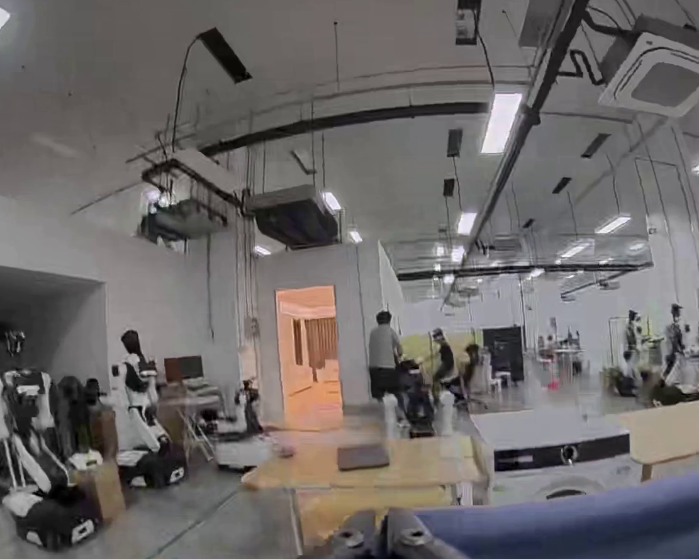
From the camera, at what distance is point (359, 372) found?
6.151m

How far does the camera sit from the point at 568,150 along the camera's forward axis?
22.376 feet

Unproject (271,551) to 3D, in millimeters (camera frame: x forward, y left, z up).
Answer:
(1755, 528, -1655)

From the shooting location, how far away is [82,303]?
416.5cm

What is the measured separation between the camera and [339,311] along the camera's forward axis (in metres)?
6.388

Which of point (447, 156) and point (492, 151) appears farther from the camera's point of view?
point (447, 156)

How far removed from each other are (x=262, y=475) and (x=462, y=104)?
12.568 feet

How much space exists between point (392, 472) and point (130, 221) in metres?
6.033

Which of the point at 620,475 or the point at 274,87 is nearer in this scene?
the point at 620,475

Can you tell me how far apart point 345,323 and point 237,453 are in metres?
3.384

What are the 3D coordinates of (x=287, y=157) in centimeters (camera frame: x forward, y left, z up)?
(747.5, 133.5, 265.7)

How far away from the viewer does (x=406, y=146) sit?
7.187 meters

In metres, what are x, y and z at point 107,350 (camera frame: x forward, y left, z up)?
(3.979, 3.177, -0.761)

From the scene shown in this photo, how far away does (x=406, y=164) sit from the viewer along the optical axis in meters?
7.882

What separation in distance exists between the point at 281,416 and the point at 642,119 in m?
8.850

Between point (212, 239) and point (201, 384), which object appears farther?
point (212, 239)

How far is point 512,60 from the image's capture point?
14.718ft

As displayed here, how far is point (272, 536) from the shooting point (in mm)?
1954

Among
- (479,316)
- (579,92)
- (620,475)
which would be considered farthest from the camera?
(479,316)

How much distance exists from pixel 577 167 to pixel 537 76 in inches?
225.63

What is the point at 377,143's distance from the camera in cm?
709.1

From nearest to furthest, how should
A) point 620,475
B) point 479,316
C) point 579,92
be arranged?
1. point 620,475
2. point 579,92
3. point 479,316

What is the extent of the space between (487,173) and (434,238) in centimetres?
218.6
